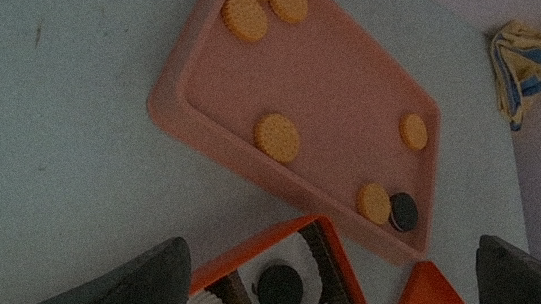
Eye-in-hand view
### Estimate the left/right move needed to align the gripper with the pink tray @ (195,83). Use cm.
12.0 left

